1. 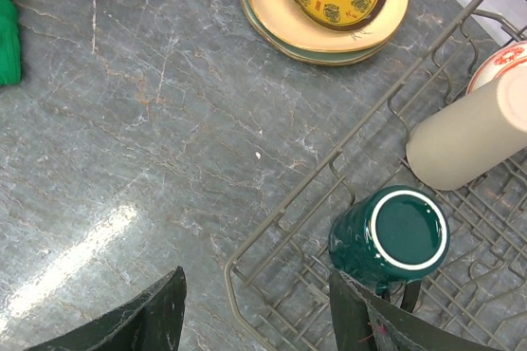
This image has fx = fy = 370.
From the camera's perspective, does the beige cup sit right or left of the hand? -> right
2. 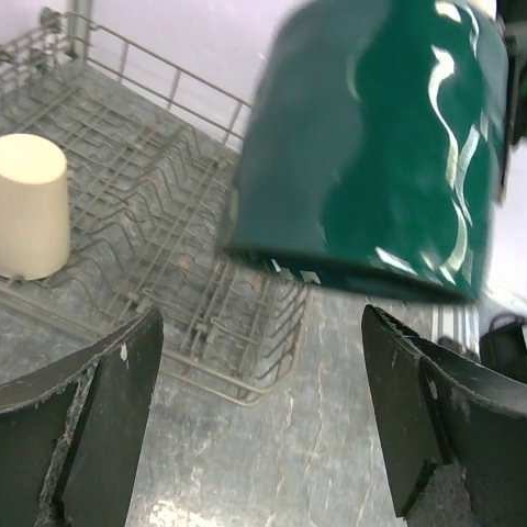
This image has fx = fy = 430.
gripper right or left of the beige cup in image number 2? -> right
